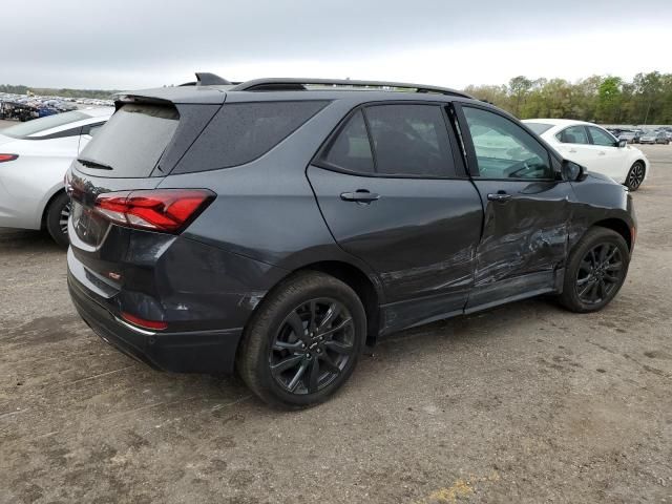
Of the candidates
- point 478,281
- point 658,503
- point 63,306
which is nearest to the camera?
point 658,503

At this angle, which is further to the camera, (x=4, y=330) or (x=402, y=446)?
(x=4, y=330)

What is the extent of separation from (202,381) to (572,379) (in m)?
2.31

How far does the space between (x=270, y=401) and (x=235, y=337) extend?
45cm

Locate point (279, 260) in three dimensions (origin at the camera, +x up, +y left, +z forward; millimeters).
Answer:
(-44, 278, 2793)

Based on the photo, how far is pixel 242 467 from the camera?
8.66ft

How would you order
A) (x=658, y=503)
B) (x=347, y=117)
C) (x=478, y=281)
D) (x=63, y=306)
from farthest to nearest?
(x=63, y=306) > (x=478, y=281) > (x=347, y=117) > (x=658, y=503)

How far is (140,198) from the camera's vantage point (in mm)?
2578

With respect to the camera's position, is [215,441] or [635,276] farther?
[635,276]

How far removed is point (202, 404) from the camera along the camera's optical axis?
125 inches

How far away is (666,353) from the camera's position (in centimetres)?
399

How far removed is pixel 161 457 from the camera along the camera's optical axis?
2699mm

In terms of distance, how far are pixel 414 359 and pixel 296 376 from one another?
106cm

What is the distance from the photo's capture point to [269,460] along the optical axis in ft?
8.86

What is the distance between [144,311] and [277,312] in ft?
2.09

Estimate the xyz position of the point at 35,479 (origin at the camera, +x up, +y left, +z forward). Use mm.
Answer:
(-1012, 1339, 2516)

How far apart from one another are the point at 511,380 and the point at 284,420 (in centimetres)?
146

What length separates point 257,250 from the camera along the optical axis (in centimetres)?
273

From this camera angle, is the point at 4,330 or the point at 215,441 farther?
the point at 4,330

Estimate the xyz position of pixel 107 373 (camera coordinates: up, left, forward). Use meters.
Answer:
(-0.75, 1.41, 3.48)

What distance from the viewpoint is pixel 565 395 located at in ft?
11.0

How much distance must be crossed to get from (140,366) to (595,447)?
2.66 metres

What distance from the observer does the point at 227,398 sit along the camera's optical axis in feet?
10.7
